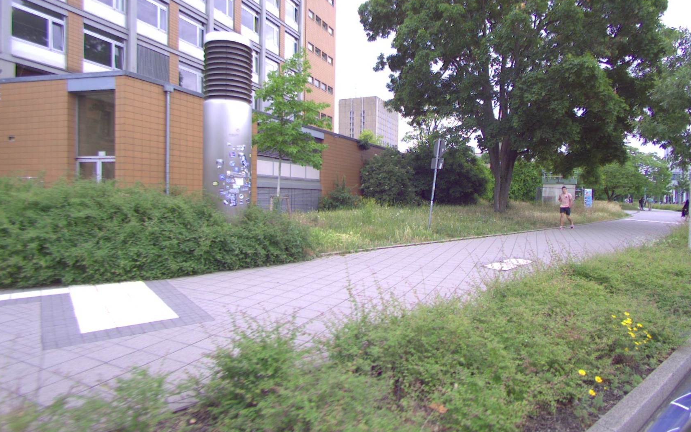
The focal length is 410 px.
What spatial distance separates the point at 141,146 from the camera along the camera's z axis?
13.8 metres

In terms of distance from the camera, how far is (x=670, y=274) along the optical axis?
578 centimetres

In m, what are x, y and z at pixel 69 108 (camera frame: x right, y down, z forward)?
(-9.47, -3.55, 14.13)

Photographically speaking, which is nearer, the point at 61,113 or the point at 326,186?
the point at 61,113

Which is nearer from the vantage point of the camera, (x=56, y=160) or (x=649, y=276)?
(x=649, y=276)

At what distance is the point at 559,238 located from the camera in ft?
43.0

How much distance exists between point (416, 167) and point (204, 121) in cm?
2551

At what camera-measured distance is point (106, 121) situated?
15.4 m

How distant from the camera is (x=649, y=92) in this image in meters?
8.08

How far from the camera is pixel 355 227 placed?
11.2m

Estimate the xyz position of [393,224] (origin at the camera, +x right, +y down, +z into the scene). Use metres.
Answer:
(1.59, 0.28, 13.36)

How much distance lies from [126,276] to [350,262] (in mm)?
3903

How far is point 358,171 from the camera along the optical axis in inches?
1099

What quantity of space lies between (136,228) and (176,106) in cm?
981

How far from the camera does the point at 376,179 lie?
27.3 metres

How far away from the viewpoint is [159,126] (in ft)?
47.1

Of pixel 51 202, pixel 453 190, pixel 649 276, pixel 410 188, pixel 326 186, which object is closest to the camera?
pixel 649 276

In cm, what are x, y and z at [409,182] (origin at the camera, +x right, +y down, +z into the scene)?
(459, -232, 2867)

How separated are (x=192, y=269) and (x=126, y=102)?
907 centimetres

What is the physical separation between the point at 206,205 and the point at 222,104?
1.88m

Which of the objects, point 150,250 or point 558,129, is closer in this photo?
point 150,250

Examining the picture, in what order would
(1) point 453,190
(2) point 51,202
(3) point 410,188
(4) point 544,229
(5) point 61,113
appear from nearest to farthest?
(2) point 51,202
(5) point 61,113
(4) point 544,229
(3) point 410,188
(1) point 453,190

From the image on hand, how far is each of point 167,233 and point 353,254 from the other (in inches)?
151
